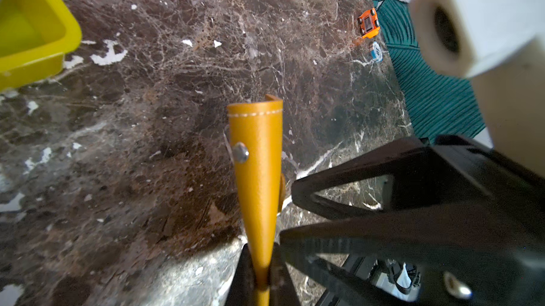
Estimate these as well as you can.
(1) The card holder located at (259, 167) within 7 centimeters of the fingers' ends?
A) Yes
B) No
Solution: A)
